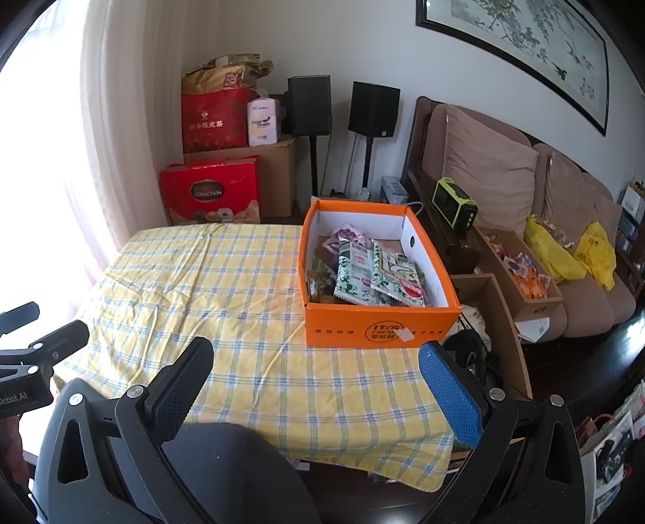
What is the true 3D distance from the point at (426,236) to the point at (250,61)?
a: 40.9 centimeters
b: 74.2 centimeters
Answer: b: 74.2 centimeters
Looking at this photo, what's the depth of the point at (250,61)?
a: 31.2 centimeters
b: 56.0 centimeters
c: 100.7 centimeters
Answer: b: 56.0 centimeters
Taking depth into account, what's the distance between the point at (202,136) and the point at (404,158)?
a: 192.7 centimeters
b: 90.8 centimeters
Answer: b: 90.8 centimeters
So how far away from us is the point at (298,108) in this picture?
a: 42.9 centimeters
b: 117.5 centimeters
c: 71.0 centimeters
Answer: c: 71.0 centimeters
